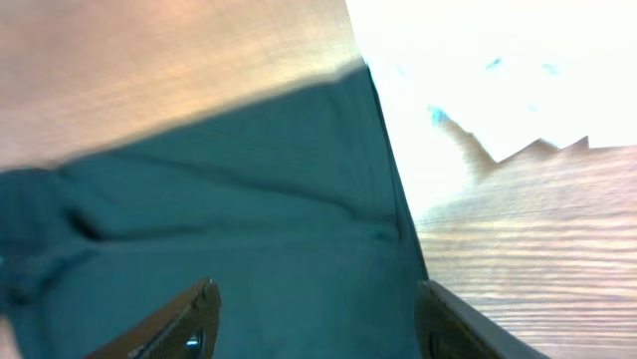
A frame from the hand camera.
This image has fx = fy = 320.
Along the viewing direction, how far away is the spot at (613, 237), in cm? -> 27.7 cm
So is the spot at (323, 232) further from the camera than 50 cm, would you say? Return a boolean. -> False
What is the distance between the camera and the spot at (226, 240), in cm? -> 38.5 cm
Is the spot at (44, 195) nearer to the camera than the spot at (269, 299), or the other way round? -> The spot at (269, 299)
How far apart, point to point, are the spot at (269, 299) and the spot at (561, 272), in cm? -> 29.1 cm
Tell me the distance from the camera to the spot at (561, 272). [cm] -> 28.7 cm
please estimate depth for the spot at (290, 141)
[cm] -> 36.6 cm
